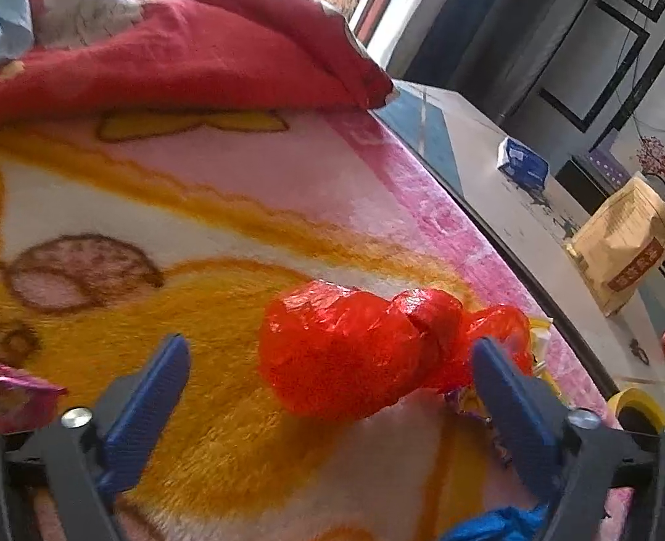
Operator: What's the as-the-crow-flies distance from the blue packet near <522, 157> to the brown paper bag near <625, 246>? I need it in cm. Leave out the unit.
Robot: 39.9
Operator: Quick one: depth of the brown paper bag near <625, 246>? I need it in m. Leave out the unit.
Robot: 0.602
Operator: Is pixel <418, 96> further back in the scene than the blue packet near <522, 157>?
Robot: Yes
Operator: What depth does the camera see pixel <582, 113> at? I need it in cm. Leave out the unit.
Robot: 180.1
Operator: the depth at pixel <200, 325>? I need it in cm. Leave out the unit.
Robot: 17.1
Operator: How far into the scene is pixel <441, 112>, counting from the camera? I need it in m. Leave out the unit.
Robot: 1.019
